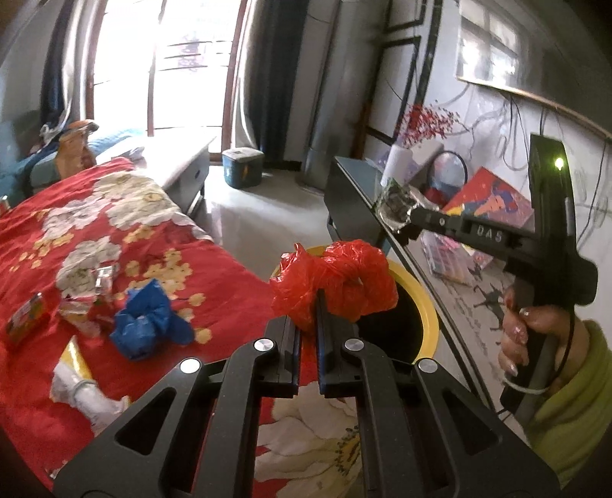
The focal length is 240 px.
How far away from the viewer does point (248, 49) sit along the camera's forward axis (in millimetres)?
1247

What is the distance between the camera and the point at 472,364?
1.120 ft

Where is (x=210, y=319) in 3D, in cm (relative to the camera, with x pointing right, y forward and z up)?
(-8.9, 19.8, -7.0)

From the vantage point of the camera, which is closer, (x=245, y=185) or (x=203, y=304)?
(x=203, y=304)

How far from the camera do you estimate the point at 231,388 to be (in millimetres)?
56

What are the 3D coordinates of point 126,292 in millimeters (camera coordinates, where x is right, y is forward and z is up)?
(-197, 200, -53)

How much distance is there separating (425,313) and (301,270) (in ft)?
1.020

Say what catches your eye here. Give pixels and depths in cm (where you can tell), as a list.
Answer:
- small carton (24, 319)
- white wrapper (82, 387)
- blue bag (147, 319): 15.8 cm
- crumpled wrapper (394, 207): 23.6 cm
- red bag (336, 281): 13.5 cm
- red quilt (229, 276): 24.7 cm

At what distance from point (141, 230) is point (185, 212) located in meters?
0.859

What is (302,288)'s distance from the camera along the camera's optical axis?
0.358 feet

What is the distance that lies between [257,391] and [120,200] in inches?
16.90

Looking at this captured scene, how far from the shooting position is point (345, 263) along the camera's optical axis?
0.150 metres

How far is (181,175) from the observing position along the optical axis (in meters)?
0.891

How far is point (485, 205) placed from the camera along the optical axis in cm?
64.5

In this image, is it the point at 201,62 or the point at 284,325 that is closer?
the point at 284,325

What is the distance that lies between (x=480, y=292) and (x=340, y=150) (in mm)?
1485

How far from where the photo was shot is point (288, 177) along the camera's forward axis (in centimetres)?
196.5

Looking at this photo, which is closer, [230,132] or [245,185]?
[245,185]
